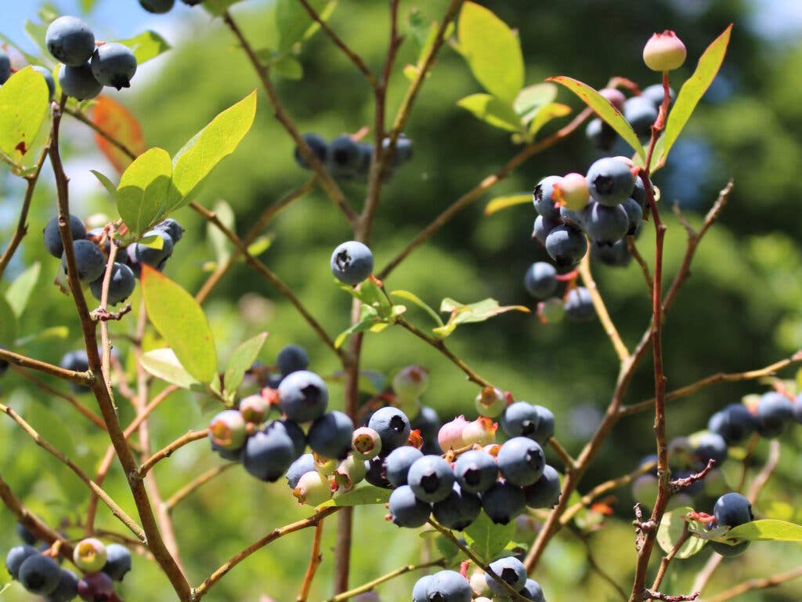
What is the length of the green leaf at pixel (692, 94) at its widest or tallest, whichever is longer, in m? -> 0.042 m
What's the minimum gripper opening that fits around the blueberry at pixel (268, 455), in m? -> 0.012 m
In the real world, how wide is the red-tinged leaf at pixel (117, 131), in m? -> 0.018 m
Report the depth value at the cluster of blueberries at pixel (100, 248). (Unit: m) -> 0.339 m
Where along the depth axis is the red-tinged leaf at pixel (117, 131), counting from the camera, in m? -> 0.469 m
